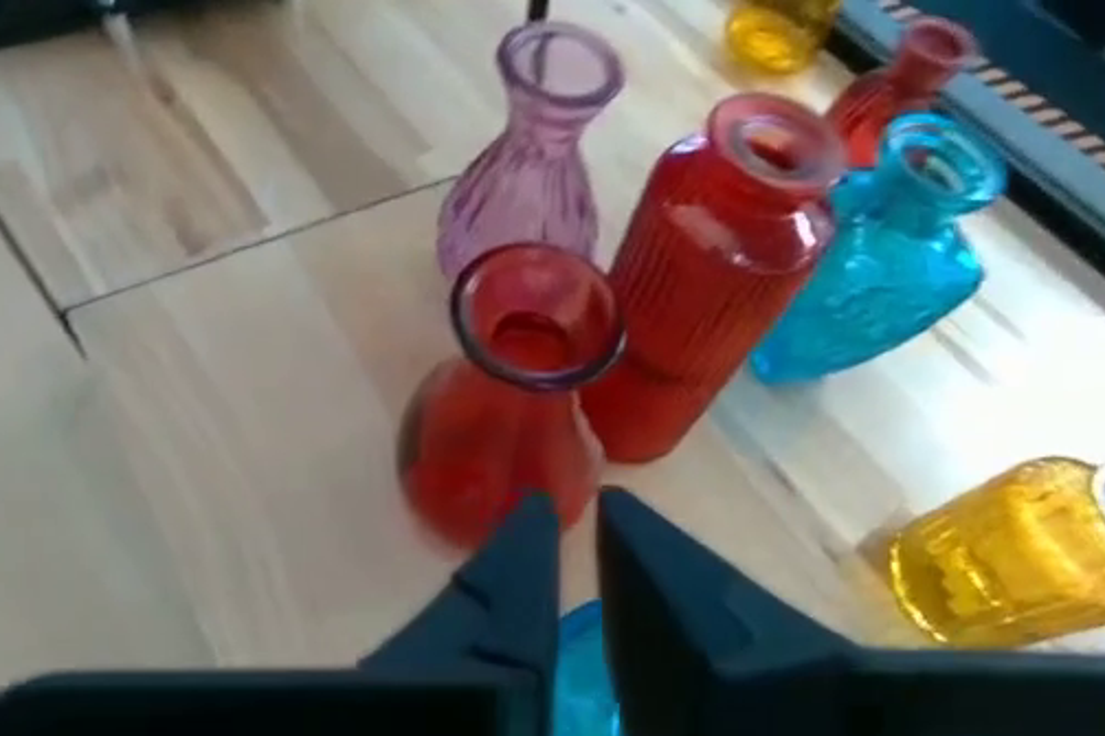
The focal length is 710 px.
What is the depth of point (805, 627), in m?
0.064
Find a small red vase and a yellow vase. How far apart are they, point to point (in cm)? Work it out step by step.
Small red vase: pixel (895, 91), depth ≈ 34.7 cm
Yellow vase: pixel (1035, 561), depth ≈ 24.6 cm
Difference in the image plane ≈ 20.7 cm
Depth difference = 34.7 − 24.6 = 10.1 cm
Distance = √(difference in the image plane² + depth difference²) = √(20.7² + 10.1²) = 23.0 cm
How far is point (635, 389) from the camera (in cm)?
22.4
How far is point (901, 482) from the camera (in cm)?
33.9
